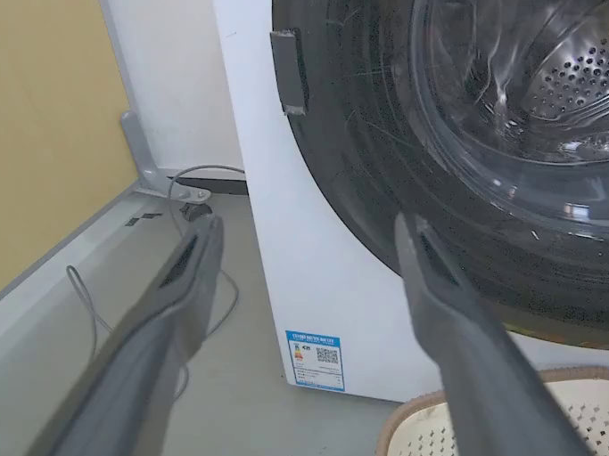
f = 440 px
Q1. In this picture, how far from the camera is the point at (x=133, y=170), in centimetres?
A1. From the lens, the point at (x=133, y=170) is about 108.2 cm away.

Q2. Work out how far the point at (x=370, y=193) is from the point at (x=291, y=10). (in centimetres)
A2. The point at (x=370, y=193) and the point at (x=291, y=10) are 15.7 cm apart.

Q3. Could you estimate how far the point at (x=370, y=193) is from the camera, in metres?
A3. From the lens, the point at (x=370, y=193) is about 0.367 m away.

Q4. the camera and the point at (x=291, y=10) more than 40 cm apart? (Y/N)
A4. N

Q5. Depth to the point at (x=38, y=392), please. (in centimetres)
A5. The camera sees the point at (x=38, y=392) at a depth of 70.8 cm.

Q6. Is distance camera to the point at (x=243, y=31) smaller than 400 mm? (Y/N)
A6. Y

